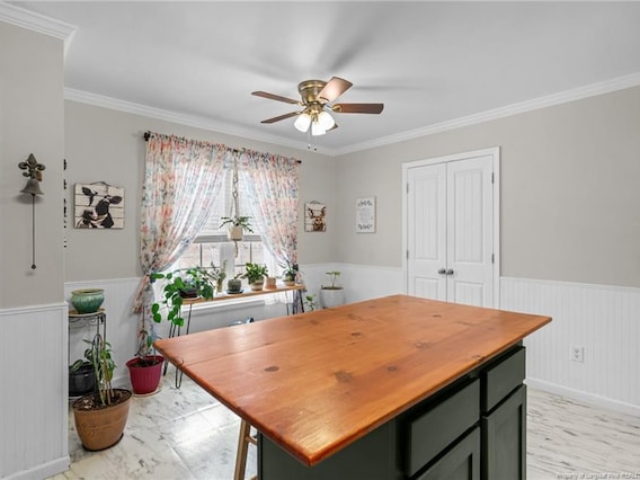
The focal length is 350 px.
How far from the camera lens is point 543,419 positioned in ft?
8.79

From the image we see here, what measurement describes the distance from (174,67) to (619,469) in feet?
12.8

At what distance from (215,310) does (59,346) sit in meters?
1.81

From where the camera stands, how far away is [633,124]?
2746mm

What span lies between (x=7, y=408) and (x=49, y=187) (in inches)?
48.5

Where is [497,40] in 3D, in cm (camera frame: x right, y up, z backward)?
(110, 124, -220)

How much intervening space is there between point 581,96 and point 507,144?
0.65 metres

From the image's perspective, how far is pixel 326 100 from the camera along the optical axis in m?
2.33

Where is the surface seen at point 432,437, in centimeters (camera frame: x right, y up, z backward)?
(34, -60, -108)

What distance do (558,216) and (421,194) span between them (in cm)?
136

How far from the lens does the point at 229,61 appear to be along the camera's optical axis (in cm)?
245

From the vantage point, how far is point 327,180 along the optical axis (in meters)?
5.00

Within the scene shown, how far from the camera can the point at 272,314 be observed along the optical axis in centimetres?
433

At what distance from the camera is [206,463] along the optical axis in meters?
2.13

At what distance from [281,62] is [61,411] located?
8.52 feet

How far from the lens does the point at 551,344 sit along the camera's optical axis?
316 cm

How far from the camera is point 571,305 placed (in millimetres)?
3054

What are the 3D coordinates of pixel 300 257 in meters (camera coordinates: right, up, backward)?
(-0.26, -0.23, -4.63)

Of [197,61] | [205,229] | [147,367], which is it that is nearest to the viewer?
[197,61]

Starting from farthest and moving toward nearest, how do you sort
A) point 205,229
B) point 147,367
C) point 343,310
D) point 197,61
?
point 205,229 → point 147,367 → point 197,61 → point 343,310

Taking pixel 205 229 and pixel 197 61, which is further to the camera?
pixel 205 229

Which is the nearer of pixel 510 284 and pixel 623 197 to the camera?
pixel 623 197

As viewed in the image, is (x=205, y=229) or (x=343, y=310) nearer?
(x=343, y=310)
